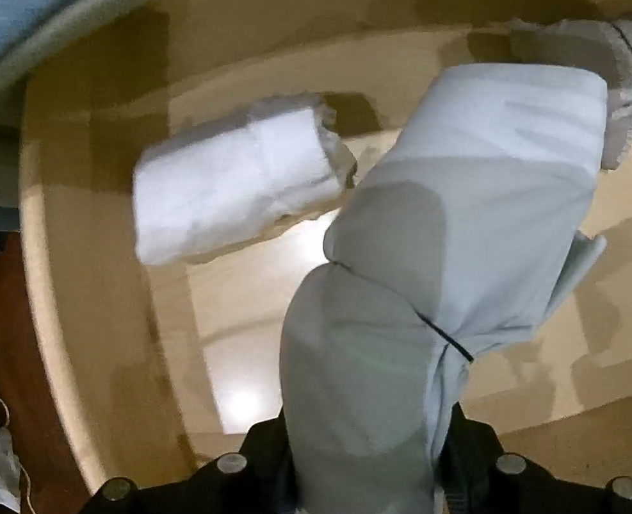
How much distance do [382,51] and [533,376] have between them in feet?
0.588

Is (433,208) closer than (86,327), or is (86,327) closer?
(433,208)

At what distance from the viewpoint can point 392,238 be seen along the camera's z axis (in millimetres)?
90

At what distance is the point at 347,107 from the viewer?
0.582 feet

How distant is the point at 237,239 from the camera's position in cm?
15.1

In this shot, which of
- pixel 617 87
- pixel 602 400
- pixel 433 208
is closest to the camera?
pixel 433 208

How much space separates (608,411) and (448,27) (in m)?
0.223

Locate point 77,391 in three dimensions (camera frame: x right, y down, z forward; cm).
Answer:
(-9.7, 5.1, 13.0)

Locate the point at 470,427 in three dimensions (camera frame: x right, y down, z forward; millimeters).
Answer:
(37, 42, 85)

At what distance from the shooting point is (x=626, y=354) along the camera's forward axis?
160 mm

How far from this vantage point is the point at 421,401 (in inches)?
3.12

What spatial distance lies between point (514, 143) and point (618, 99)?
91mm

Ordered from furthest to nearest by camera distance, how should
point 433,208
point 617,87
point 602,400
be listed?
1. point 602,400
2. point 617,87
3. point 433,208

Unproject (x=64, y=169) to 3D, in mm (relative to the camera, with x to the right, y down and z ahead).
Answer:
(-110, -39, 143)

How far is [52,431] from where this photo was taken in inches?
9.77

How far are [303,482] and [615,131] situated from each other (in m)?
0.180

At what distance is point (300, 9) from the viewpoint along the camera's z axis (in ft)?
0.589

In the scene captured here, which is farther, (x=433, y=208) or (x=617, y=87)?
(x=617, y=87)

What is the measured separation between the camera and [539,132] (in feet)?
0.294

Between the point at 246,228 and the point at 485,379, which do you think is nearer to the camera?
the point at 246,228

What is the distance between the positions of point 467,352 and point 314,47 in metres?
0.162

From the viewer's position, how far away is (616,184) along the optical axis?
15.7 centimetres

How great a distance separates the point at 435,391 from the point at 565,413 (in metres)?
0.144
